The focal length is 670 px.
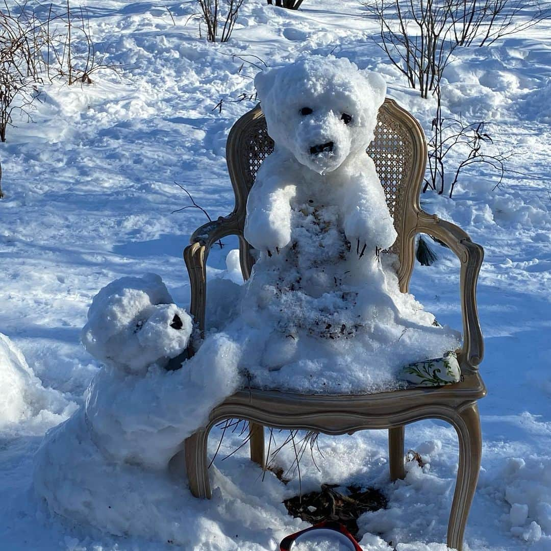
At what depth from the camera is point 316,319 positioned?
1633 millimetres

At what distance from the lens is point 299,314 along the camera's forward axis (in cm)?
165

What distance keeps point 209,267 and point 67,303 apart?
696mm

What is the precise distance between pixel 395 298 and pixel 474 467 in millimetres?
455

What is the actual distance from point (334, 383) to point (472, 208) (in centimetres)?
234

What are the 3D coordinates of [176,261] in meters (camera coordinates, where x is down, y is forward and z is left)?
(-0.07, 3.25, 0.48)

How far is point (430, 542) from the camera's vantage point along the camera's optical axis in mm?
1787

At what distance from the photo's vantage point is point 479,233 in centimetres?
351

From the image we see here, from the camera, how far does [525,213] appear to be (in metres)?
3.62

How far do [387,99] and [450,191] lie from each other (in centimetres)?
180

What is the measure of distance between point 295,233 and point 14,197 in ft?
8.04

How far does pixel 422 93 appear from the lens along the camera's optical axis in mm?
4605

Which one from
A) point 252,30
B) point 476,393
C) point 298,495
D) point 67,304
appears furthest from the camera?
point 252,30

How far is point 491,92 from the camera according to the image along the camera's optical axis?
4.74 meters

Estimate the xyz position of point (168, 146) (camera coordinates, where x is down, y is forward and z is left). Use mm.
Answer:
(-795, 4141, 660)

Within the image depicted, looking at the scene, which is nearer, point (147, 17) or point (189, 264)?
point (189, 264)

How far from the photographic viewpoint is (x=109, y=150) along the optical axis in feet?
13.3

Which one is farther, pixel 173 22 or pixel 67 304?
pixel 173 22

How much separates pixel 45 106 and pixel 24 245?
1.48 meters

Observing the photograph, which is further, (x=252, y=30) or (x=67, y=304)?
(x=252, y=30)

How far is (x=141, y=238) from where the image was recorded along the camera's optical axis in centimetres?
341

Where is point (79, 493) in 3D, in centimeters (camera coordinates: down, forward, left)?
(55, 170, 49)

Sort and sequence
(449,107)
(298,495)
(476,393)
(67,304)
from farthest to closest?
(449,107) → (67,304) → (298,495) → (476,393)
